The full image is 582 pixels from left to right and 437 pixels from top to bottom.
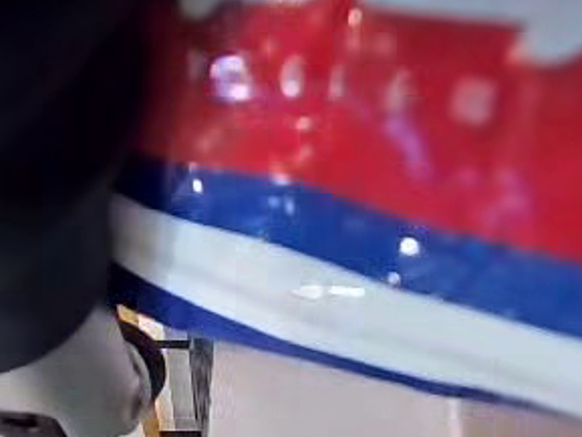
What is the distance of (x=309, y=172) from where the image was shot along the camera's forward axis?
6.5 centimetres

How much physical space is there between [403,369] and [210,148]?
0.03m

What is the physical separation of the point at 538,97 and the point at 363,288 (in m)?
0.02

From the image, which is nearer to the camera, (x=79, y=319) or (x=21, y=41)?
(x=21, y=41)

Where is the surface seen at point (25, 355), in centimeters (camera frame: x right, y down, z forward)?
(-3.5, 1.8, 7.4)

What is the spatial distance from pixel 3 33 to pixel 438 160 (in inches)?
1.59

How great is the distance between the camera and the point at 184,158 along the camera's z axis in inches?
2.74

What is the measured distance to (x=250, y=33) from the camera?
0.06 metres

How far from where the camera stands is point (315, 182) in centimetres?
6.5

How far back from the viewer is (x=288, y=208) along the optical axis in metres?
0.07

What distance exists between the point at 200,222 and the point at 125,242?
12 mm

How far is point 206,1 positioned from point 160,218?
2.5cm

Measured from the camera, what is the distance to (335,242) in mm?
66

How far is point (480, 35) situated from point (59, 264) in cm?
4.9

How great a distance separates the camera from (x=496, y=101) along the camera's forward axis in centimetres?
5.8

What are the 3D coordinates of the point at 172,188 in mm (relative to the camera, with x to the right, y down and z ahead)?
(-14, -4, 71)

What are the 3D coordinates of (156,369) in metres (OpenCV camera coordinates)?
(-0.025, 0.028, 0.108)

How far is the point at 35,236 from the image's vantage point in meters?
0.06

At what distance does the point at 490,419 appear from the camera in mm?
103
